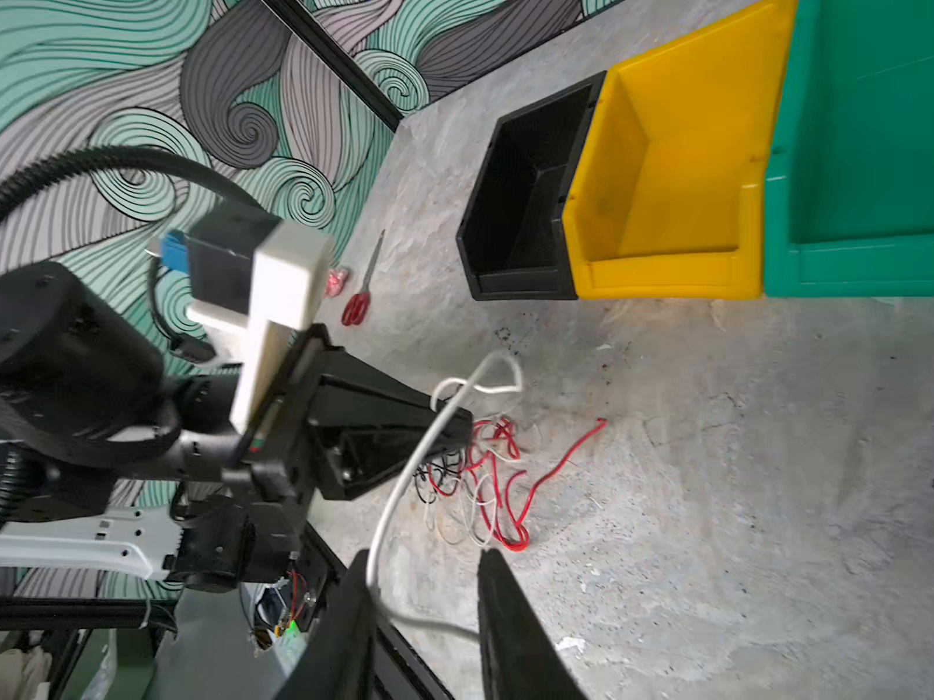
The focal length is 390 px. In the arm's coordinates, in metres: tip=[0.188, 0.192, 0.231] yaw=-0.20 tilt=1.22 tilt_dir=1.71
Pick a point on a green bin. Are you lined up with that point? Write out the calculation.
Green bin: pixel (865, 212)
Going straight down, the gripper lands at: (679, 610)
Gap right in the image ≈ 0.172 m
Gap up in the image ≈ 0.184 m
Image right, in the arm's axes = (cos(yaw), sin(yaw)) = (cos(-0.20), sin(-0.20)) = (0.980, -0.199)
Image up, in the arm's axes = (-sin(yaw), cos(yaw)) = (0.199, 0.980)
Move = gap right × image right + gap up × image up = 0.172 × (0.980, -0.199) + 0.184 × (0.199, 0.980) = (0.205, 0.146) m
Goal = tip + move = (0.188, 0.192) + (0.205, 0.146) = (0.393, 0.338) m
Distance to move = √(0.205² + 0.146²) = 0.252 m
Lined up (within 0.02 m)? 0.252 ≥ 0.02, so no
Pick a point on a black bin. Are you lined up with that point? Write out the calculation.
Black bin: pixel (511, 229)
Going straight down, the gripper lands at: (679, 610)
Gap right in the image ≈ -0.045 m
Gap up in the image ≈ 0.340 m
Image right, in the arm's axes = (cos(yaw), sin(yaw)) = (cos(-0.20), sin(-0.20)) = (0.980, -0.199)
Image up, in the arm's axes = (-sin(yaw), cos(yaw)) = (0.199, 0.980)
Move = gap right × image right + gap up × image up = -0.045 × (0.980, -0.199) + 0.340 × (0.199, 0.980) = (0.024, 0.342) m
Goal = tip + move = (0.188, 0.192) + (0.024, 0.342) = (0.212, 0.534) m
Distance to move = √(0.024² + 0.342²) = 0.343 m
Lined up (within 0.02 m)? 0.343 ≥ 0.02, so no
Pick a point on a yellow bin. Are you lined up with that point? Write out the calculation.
Yellow bin: pixel (663, 210)
Going straight down, the gripper lands at: (679, 610)
Gap right in the image ≈ 0.084 m, ignoring height (the point only appears left of the landing spot because of the viewpoint)
Gap up in the image ≈ 0.266 m
Image right, in the arm's axes = (cos(yaw), sin(yaw)) = (cos(-0.20), sin(-0.20)) = (0.980, -0.199)
Image up, in the arm's axes = (-sin(yaw), cos(yaw)) = (0.199, 0.980)
Move = gap right × image right + gap up × image up = 0.084 × (0.980, -0.199) + 0.266 × (0.199, 0.980) = (0.135, 0.244) m
Goal = tip + move = (0.188, 0.192) + (0.135, 0.244) = (0.323, 0.436) m
Distance to move = √(0.135² + 0.244²) = 0.279 m
Lined up (within 0.02 m)? 0.279 ≥ 0.02, so no
